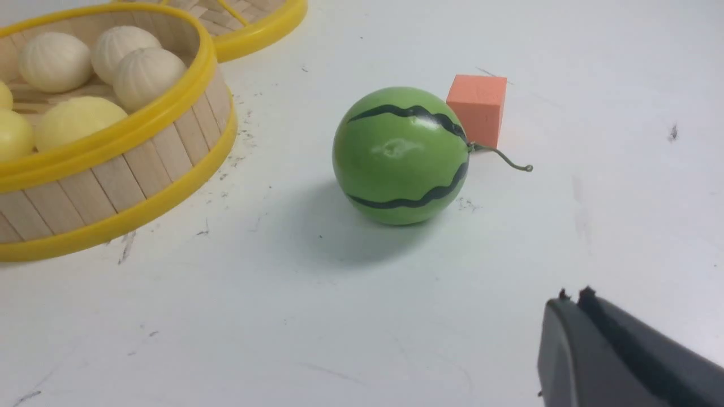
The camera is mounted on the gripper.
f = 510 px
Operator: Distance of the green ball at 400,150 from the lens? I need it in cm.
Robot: about 24.7 cm
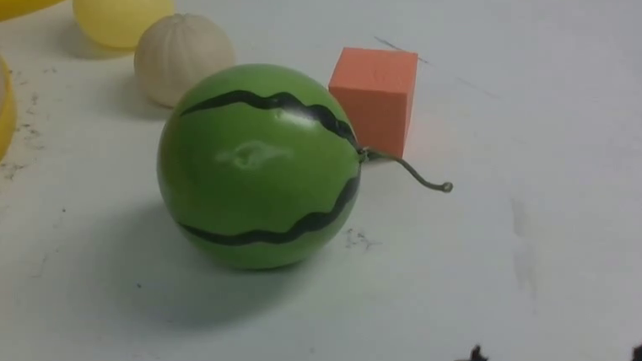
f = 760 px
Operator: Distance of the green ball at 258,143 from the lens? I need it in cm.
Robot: about 24.8 cm
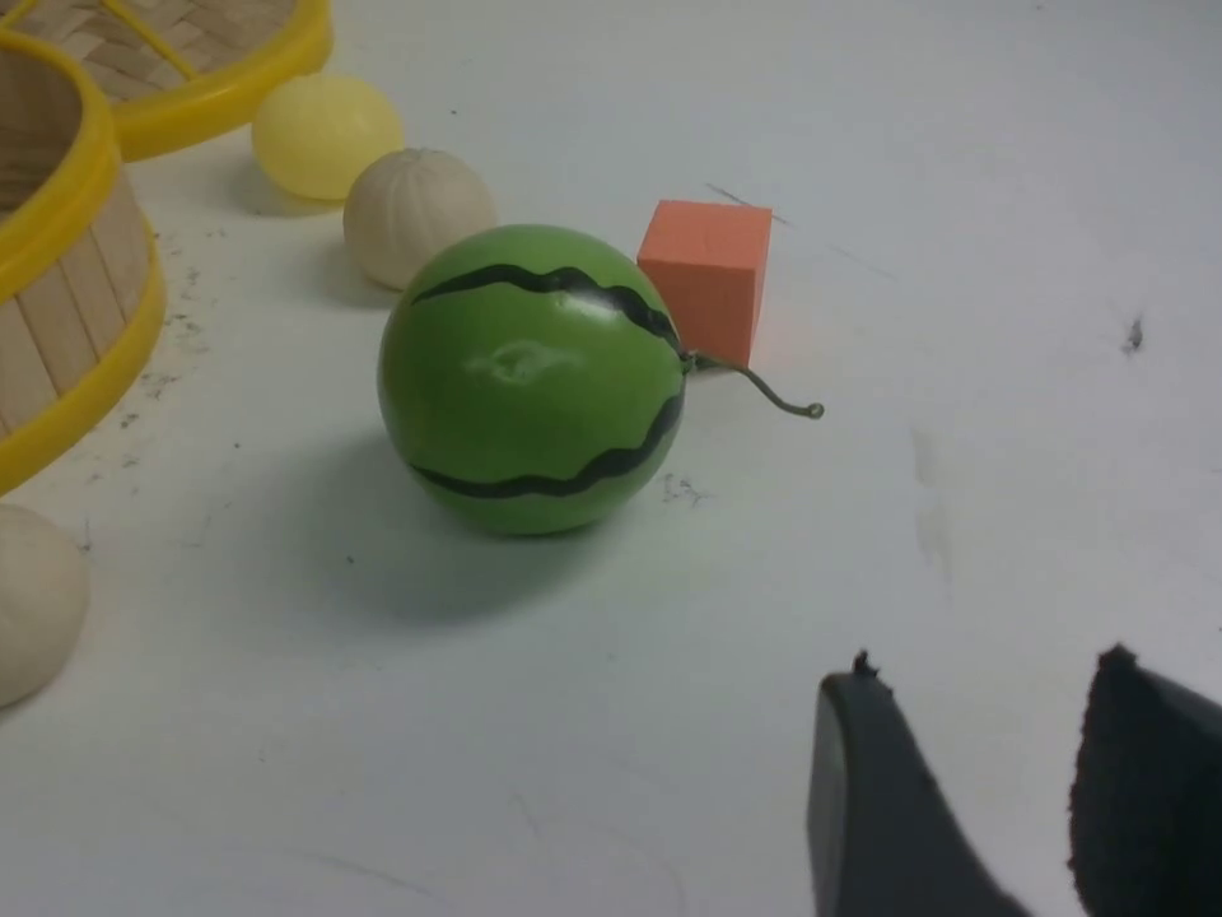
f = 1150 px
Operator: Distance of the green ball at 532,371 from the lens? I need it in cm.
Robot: about 24.7 cm
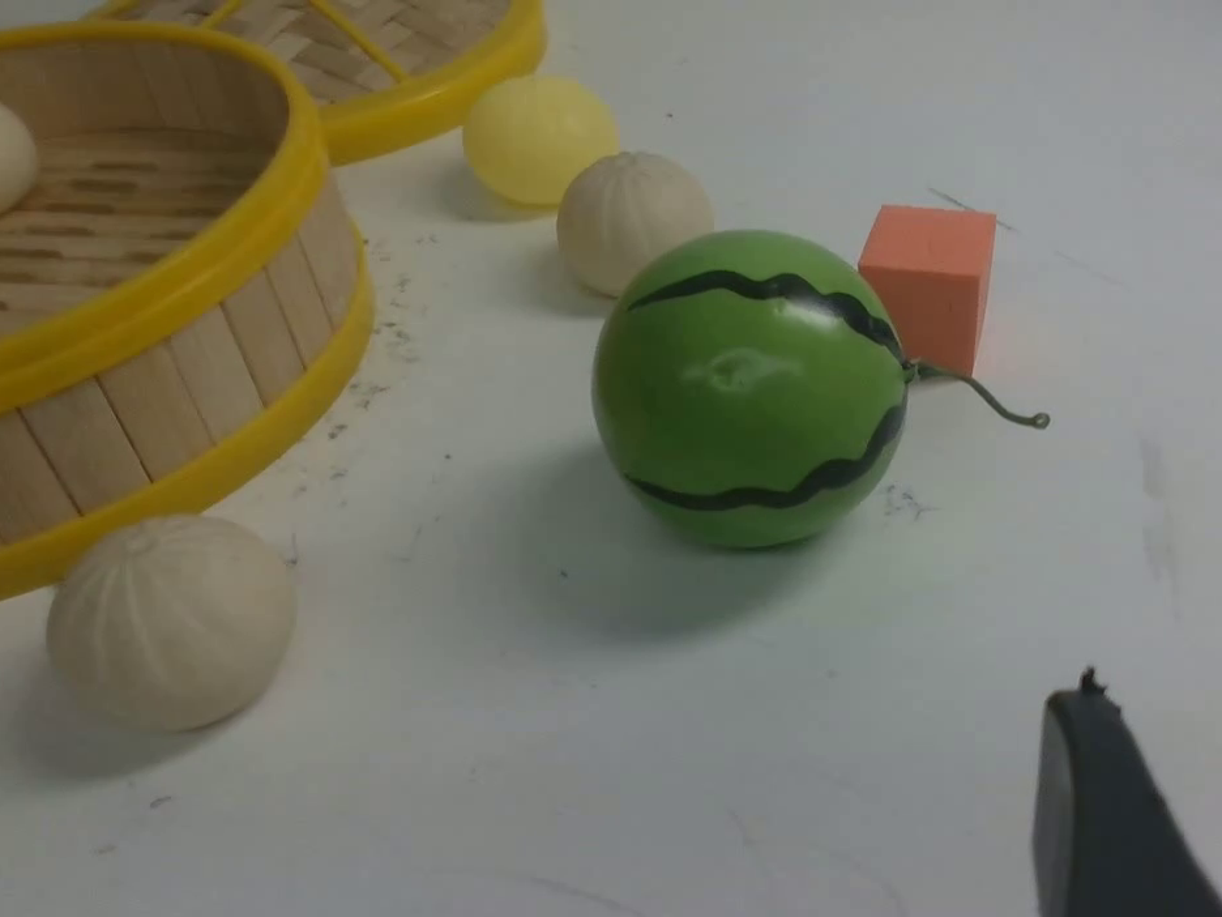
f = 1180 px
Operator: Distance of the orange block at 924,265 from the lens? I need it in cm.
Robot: about 31.7 cm
